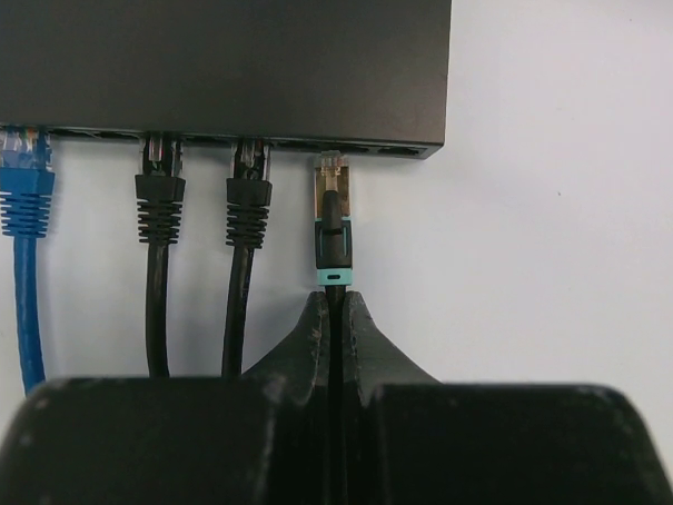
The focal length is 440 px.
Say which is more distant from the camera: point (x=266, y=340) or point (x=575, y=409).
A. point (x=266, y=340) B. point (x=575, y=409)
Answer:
A.
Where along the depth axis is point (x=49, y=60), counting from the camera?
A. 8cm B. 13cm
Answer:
B.
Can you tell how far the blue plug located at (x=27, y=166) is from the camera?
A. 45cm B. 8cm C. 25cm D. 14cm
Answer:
D.
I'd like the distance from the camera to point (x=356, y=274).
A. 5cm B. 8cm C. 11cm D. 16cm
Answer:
D.
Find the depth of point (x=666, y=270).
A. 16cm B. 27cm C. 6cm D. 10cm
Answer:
A.
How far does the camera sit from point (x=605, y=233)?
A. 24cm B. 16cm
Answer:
B.
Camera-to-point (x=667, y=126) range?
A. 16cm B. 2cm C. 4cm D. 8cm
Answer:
A.
